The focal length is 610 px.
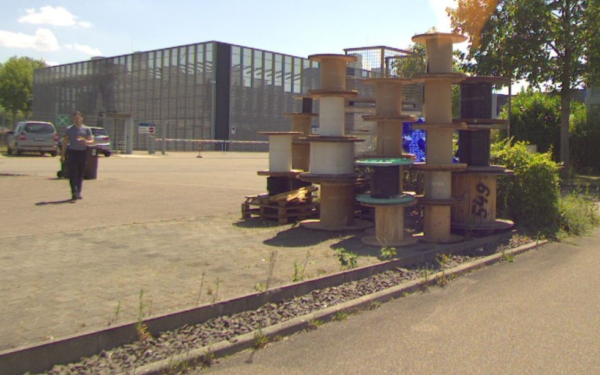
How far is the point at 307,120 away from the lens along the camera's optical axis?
38.9ft

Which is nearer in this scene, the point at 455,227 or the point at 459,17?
the point at 455,227

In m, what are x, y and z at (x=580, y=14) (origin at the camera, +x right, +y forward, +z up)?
(9.08, 18.41, 5.40)

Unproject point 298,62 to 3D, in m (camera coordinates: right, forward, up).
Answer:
(-0.04, 58.59, 11.69)

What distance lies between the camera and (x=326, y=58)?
30.5 ft

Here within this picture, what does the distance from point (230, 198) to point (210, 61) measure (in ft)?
133

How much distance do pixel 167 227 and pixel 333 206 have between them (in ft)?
8.14

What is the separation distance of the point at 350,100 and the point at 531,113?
17.0 m

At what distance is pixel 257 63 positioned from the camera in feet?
180

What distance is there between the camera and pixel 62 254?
755 cm

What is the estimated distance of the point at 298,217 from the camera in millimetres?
10382

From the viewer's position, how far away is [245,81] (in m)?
54.3

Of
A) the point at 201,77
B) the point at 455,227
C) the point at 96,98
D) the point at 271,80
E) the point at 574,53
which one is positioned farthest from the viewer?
the point at 96,98

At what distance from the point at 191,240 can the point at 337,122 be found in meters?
2.75

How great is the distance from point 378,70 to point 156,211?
15.0 feet

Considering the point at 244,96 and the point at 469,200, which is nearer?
the point at 469,200

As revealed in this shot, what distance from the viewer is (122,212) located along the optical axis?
1102cm

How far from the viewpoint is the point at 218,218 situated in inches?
412

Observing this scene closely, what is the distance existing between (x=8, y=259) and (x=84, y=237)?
139 cm

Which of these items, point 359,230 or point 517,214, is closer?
point 359,230

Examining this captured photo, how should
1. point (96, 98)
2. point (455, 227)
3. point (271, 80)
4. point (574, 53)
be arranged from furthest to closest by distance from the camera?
point (96, 98) > point (271, 80) > point (574, 53) > point (455, 227)

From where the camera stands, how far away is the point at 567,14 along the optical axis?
1925 centimetres

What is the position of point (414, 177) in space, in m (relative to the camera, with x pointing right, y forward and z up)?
(1.98, 10.36, 0.17)
